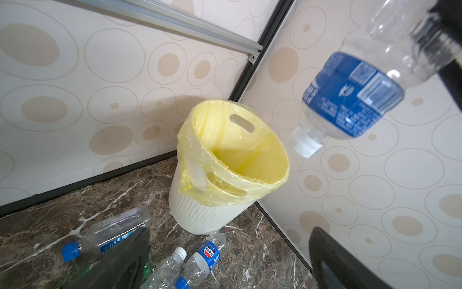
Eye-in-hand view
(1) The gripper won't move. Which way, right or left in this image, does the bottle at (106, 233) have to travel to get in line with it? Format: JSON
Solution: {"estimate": "right"}
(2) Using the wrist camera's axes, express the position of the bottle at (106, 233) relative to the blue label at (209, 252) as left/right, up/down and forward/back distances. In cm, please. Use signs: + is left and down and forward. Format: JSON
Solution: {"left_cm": 21.6, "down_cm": -7.8, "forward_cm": -6.3}
